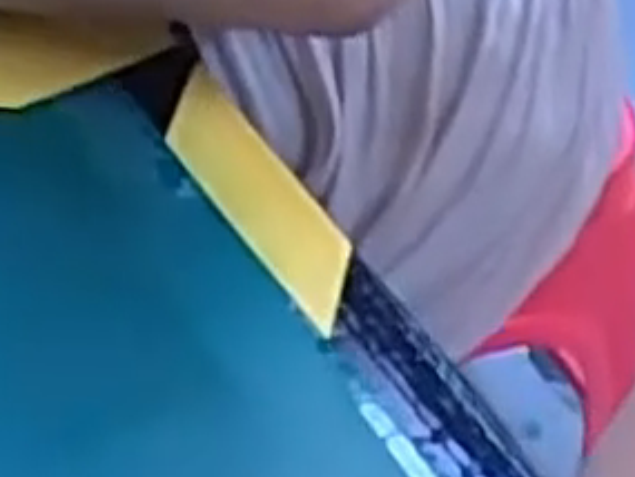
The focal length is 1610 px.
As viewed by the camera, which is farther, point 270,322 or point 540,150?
point 540,150

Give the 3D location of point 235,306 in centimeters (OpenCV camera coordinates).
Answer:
(-1.9, 1.6, 37.5)

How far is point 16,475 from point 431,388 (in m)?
0.097

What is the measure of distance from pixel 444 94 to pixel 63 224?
0.257 meters

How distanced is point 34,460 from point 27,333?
3.2 centimetres

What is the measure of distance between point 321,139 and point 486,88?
0.069 metres

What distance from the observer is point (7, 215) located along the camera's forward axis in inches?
15.53

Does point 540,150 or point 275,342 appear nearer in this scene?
point 275,342

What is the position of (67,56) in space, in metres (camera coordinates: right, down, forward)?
(-0.067, -0.048, 0.431)

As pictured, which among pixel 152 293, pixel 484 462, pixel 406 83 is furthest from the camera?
pixel 406 83

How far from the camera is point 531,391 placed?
1.222m

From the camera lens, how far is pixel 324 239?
37.9 cm

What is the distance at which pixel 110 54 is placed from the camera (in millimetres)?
429

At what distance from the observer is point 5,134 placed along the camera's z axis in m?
0.414

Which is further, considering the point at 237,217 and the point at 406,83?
the point at 406,83

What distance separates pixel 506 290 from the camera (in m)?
0.781

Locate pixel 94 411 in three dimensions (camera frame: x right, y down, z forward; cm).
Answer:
(-5.1, 4.0, 36.9)

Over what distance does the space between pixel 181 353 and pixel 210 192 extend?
44mm

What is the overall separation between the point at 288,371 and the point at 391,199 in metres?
0.272

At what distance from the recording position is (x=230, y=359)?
37.0 cm

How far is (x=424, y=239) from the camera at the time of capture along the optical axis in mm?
652

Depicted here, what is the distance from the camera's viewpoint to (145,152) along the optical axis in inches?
15.82

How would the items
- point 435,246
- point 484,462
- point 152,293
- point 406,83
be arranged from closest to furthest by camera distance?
point 484,462 < point 152,293 < point 406,83 < point 435,246
